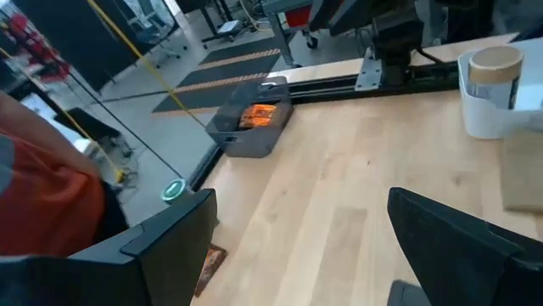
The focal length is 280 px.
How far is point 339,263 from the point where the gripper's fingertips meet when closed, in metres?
0.296

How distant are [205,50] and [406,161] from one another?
180.04 inches

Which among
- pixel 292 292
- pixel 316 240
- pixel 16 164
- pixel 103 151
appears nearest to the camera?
pixel 292 292

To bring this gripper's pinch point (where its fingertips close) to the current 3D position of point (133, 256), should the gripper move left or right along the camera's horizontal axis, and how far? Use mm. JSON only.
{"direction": "left", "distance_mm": 40}

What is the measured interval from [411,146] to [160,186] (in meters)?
2.089

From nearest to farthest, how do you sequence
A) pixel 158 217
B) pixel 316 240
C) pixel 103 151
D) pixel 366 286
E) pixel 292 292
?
pixel 158 217 < pixel 366 286 < pixel 292 292 < pixel 316 240 < pixel 103 151

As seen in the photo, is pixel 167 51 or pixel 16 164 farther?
pixel 167 51

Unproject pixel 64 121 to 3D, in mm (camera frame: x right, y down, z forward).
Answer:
(-2032, -335, 2648)

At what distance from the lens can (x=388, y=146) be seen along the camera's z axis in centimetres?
48.0

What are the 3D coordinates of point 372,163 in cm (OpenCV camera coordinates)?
(16.8, 1.4, 46.5)

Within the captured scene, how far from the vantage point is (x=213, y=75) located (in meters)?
3.538

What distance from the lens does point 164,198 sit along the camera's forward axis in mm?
430

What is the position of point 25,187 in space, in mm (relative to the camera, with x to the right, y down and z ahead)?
(-435, 56, 476)

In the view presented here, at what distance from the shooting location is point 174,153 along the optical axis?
2.493 meters

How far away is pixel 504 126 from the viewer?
38.4 centimetres

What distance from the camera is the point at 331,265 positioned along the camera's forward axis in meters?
0.368

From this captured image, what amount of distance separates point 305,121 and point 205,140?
195.4cm

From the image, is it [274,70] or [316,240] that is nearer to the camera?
[316,240]

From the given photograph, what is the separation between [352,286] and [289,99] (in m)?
0.437

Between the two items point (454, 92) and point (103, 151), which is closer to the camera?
point (454, 92)

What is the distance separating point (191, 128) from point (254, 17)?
262.8 centimetres

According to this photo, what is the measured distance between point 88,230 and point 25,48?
280.2cm

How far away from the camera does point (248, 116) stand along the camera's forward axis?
68.9 cm

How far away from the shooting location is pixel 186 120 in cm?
288.5

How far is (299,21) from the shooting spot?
2293mm

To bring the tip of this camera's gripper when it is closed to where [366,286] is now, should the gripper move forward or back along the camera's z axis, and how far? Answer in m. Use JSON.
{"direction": "forward", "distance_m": 0.224}

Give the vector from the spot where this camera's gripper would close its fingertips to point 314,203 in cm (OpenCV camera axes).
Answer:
(5.6, 5.9, 34.2)
